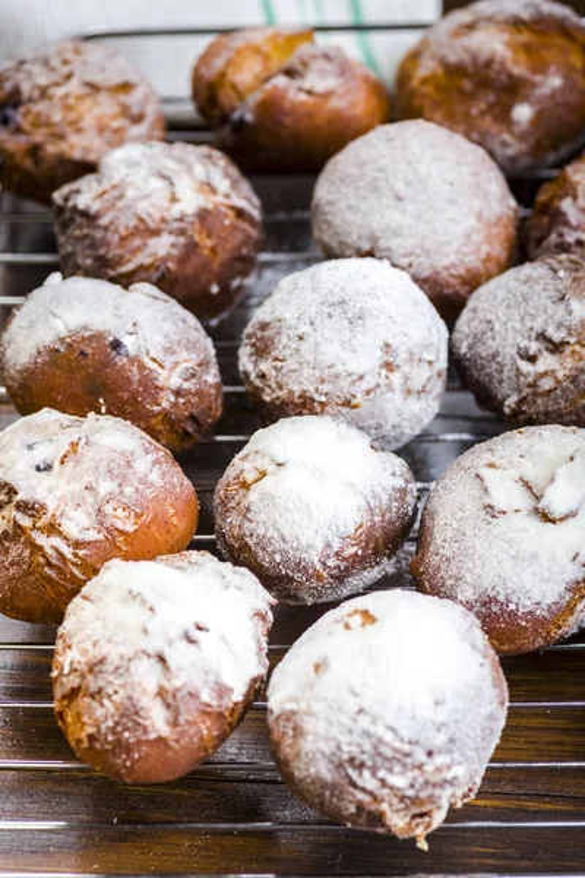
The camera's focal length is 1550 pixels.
The round pastry at pixel (388, 713) is approximately 7.0 cm in width.
Relative to the camera, the round pastry at pixel (388, 713) sits at a depth of 43.5 cm.
